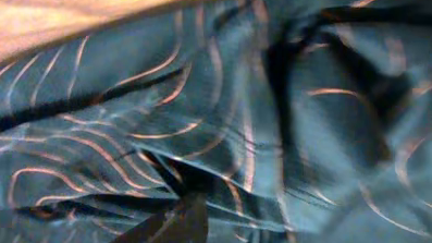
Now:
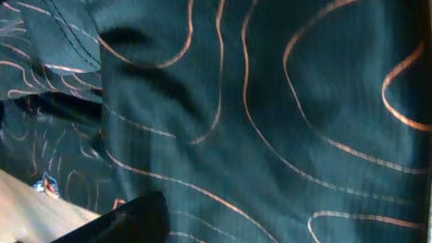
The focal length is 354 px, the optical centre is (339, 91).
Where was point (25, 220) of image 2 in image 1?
out of view
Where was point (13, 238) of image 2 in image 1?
out of view
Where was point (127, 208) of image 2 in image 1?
on the gripper
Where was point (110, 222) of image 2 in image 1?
on the gripper
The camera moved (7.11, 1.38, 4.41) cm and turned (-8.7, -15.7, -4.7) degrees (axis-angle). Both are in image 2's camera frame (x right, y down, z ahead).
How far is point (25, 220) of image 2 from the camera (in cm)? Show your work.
Same point in image 1: out of view, so can't triangulate
Estimated depth ≈ 44.8 cm
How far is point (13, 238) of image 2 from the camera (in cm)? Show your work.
Same point in image 1: out of view, so can't triangulate
Estimated depth ≈ 55.0 cm
